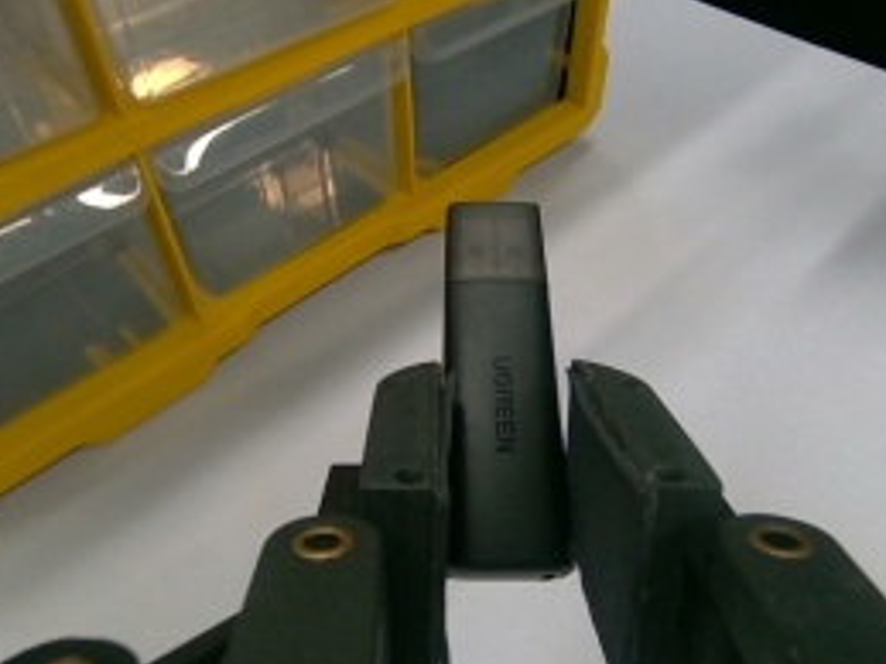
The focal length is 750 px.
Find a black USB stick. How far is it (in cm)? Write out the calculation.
Location: (504, 453)
Edge pixels: (457, 391), (556, 389)
Size in pixels = √((556 - 457)² + (391 - 389)²) = 99 px
Real size ≈ 1.3 cm
Distance = focal length × real size / size in pixels = 750 × 1.3 / 99 = 9.8 cm
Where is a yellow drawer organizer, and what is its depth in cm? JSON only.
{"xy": [46, 169], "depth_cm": 22.9}
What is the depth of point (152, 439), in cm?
30.6
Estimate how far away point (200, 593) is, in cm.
26.4
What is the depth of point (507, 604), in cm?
26.1
